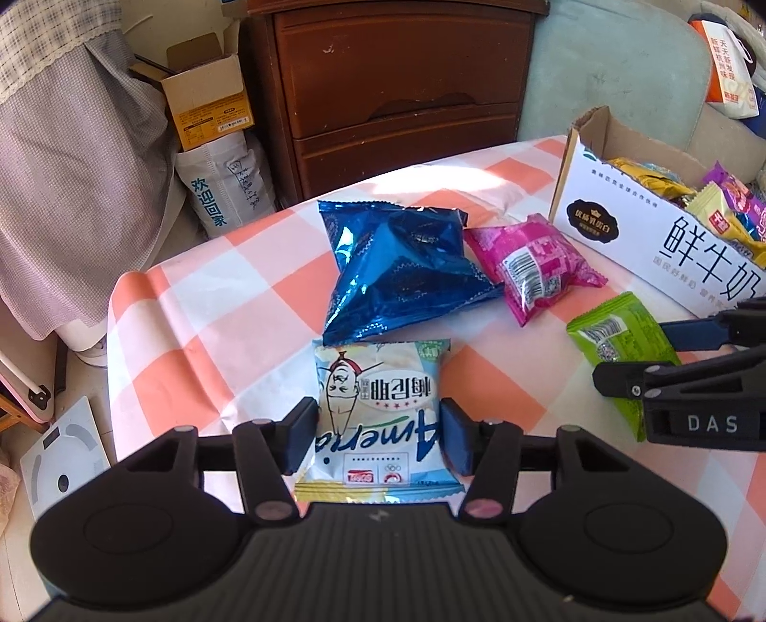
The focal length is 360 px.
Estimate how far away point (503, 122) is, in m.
0.569
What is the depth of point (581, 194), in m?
0.212
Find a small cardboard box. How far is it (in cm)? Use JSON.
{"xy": [206, 103], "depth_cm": 42.6}
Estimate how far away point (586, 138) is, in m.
0.227
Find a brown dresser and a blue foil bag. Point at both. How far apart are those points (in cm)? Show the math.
Brown dresser: at (402, 82), depth ≈ 43.6 cm
Blue foil bag: at (402, 283), depth ≈ 16.7 cm
Gap across the image ≈ 33.3 cm
Depth gap = 43.6 - 16.7 = 26.9 cm
Total distance = √(gap across the image² + depth gap²) = √(33.3² + 26.9²) = 42.8 cm
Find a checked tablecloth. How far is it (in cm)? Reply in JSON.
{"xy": [201, 335], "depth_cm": 19.7}
